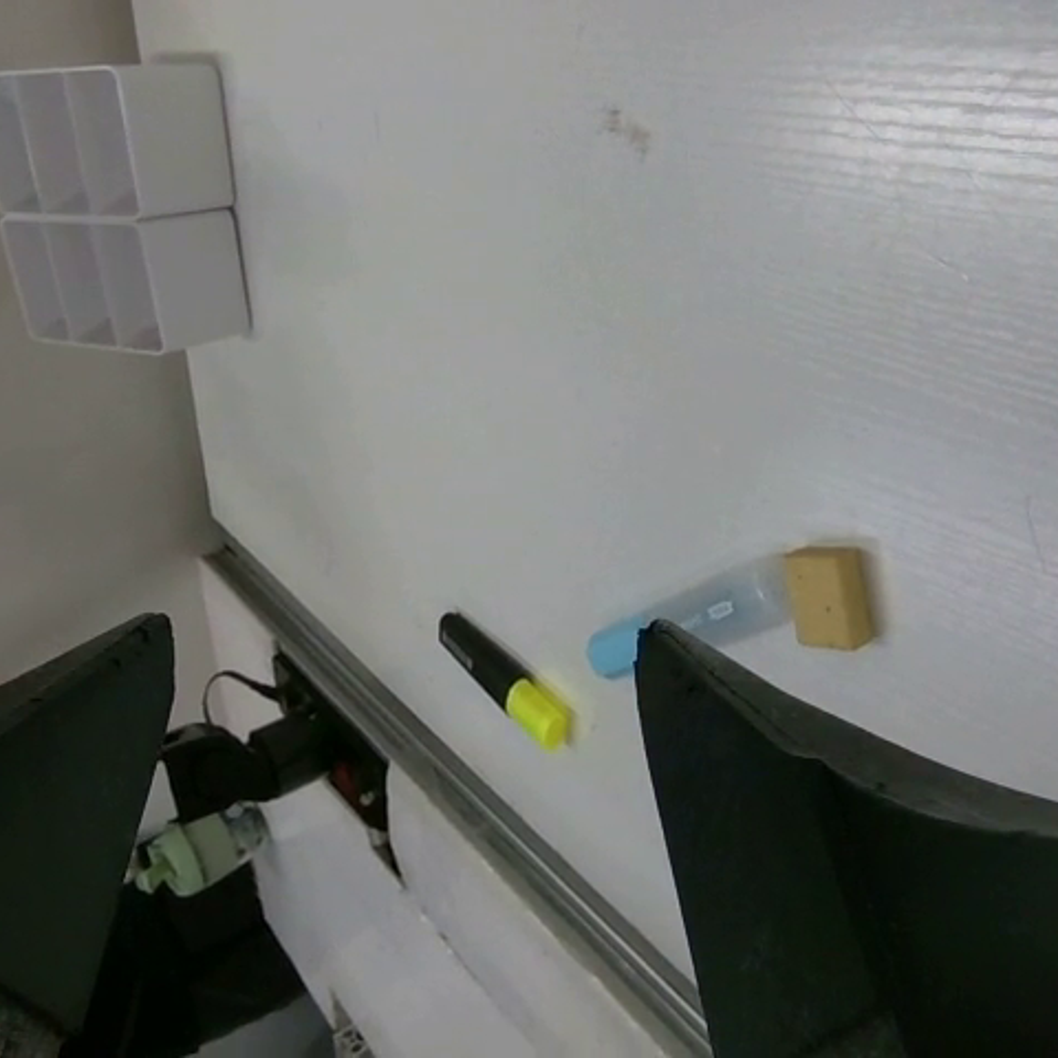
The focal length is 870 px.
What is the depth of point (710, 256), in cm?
29.8
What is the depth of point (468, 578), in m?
0.497
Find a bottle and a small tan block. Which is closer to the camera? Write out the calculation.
Bottle: at (741, 600), depth ≈ 32.0 cm
Small tan block: at (829, 607), depth ≈ 28.4 cm
Compare the depths: 28.4 < 32.0
Closer: small tan block
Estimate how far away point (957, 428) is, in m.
0.245
